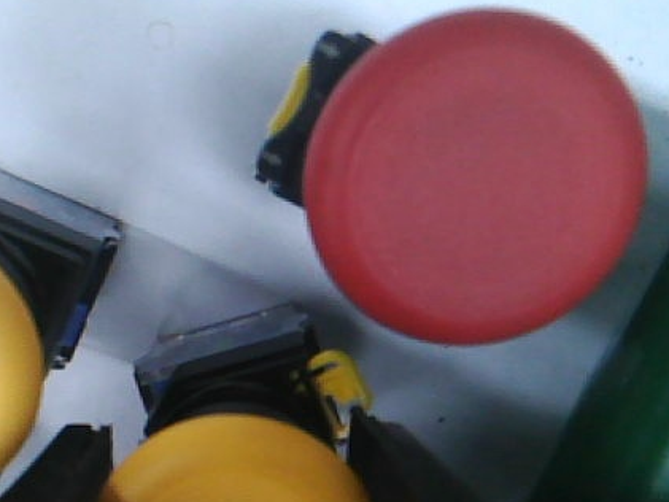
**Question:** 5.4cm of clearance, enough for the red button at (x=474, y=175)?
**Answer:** yes

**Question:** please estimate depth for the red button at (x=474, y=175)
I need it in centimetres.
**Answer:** Approximately 8.7cm.

